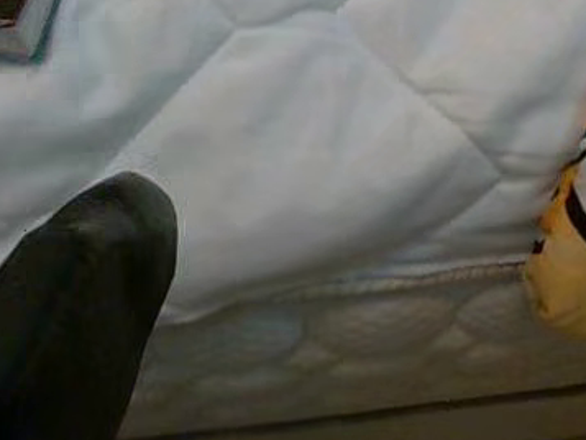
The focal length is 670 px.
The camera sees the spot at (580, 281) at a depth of 23.9 cm.
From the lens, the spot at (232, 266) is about 24.0 cm away.
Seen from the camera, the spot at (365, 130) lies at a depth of 22.6 cm.
